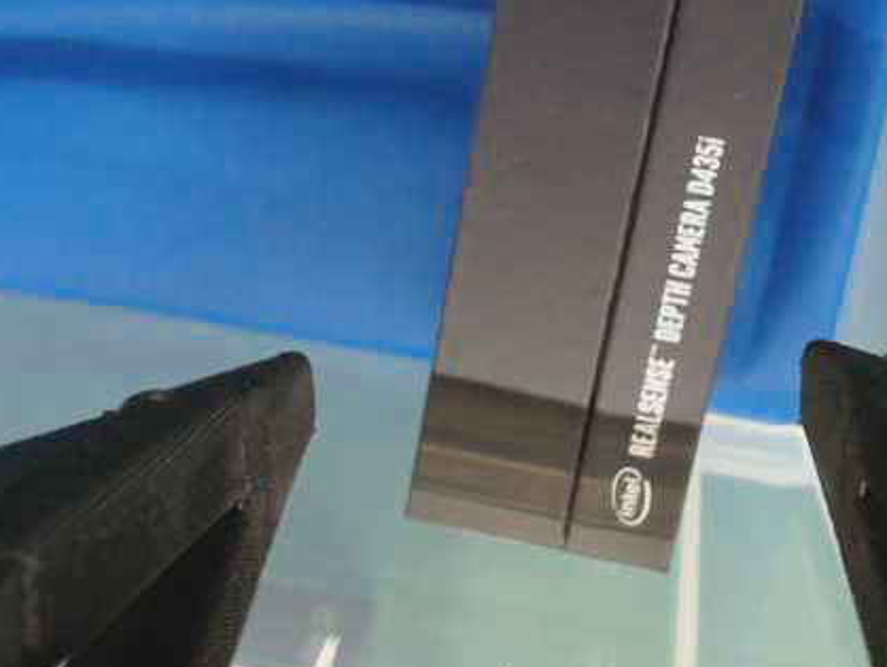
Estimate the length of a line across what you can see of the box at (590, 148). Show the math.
True size ≈ 5.1 cm
Opposite edges: (479, 125), (761, 185)
Apparent size = √((761 − 479)² + (185 − 125)²) = 288 px
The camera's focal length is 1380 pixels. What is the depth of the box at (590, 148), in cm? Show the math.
Depth = focal length × true size / apparent size = 1380 × 5.1 / 288 = 24.4 cm
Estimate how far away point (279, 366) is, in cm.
14.9
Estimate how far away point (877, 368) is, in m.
0.149
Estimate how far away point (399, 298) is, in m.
0.344
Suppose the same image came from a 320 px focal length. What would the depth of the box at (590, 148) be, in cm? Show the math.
Depth = focal length × true size / apparent size = 320 × 5.1 / 288 = 5.7 cm
